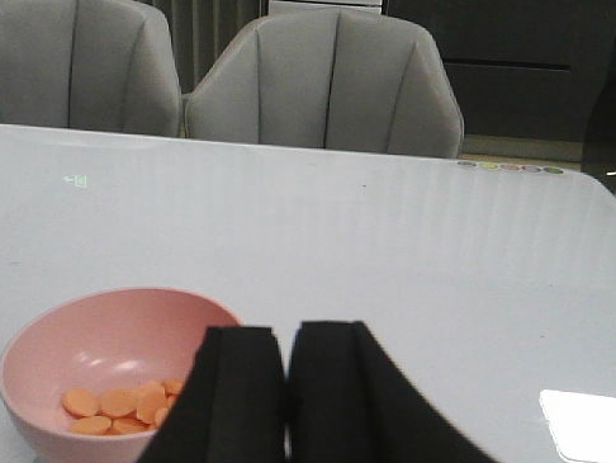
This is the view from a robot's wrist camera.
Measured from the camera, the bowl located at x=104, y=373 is 39.6 centimetres away.
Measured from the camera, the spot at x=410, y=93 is 105.6 centimetres away.
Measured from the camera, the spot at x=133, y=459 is 29.5 centimetres away.
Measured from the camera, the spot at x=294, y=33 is 112.1 centimetres away.
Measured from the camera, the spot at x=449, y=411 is 40.4 centimetres away.
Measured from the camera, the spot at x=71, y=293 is 49.6 centimetres away.
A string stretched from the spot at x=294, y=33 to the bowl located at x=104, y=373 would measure 85.9 centimetres.
